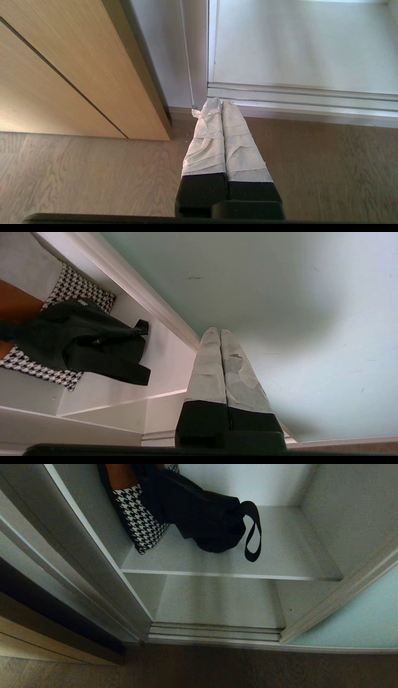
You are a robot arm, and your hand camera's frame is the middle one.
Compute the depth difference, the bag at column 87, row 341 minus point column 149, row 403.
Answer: -589 mm
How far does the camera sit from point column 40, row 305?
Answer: 584 mm
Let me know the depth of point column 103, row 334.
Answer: 483 mm
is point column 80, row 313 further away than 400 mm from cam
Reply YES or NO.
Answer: YES
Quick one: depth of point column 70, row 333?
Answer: 450 mm
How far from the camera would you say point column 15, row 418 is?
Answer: 585 mm
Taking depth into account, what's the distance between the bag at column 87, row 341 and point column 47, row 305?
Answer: 261 mm
